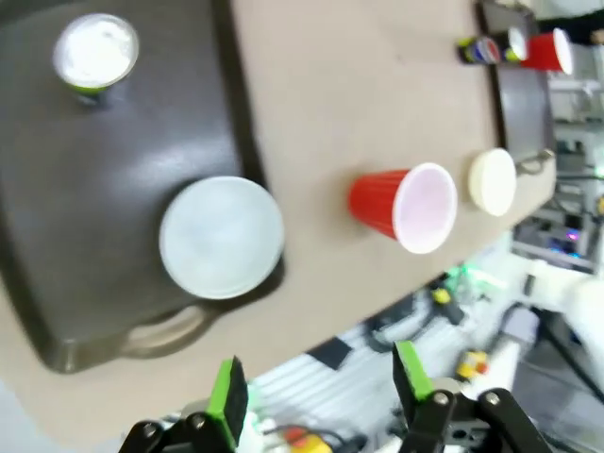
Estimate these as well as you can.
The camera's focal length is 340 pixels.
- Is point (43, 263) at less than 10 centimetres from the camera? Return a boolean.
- false
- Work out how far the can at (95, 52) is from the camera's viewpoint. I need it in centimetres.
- The camera is 16.6 centimetres from the can at (95, 52).
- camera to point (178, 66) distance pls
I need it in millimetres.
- Looks like 294 millimetres.
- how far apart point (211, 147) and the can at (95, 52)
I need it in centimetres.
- About 17.7 centimetres, straight-line.
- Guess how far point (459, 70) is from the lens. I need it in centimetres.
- Point (459, 70) sits about 52.6 centimetres away.
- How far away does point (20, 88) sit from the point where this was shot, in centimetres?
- Somewhere near 20.9 centimetres.
